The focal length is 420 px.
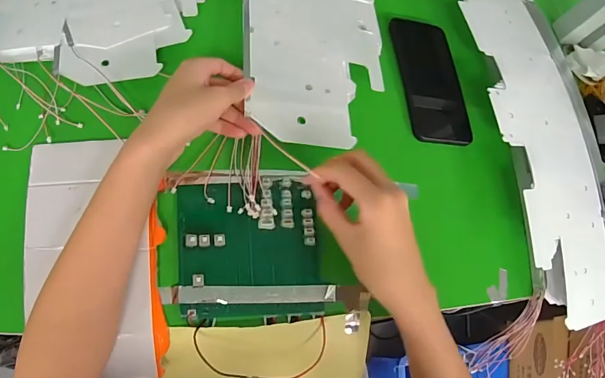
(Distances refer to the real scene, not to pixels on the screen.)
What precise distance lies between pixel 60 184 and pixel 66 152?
0.029 m

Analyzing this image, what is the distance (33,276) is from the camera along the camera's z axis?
0.291 m

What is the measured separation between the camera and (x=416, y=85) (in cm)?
44.5

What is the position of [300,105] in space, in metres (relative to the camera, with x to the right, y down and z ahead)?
(-0.001, -0.077, 0.379)

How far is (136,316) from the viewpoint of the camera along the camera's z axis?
0.299m

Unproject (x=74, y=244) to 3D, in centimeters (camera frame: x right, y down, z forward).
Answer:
(-15.1, 3.4, 24.7)

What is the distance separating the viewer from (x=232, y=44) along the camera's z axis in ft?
1.319

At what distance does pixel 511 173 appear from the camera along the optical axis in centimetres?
45.8

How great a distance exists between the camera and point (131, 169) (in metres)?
0.265

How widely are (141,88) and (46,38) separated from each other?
0.117 meters

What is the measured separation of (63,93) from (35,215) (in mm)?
121

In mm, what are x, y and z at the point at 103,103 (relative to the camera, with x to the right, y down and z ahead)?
(-176, -82, 343)

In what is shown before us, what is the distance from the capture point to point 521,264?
16.55 inches

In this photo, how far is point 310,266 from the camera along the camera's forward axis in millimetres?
351

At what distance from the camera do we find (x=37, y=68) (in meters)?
0.330

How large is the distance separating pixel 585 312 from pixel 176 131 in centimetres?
44.5
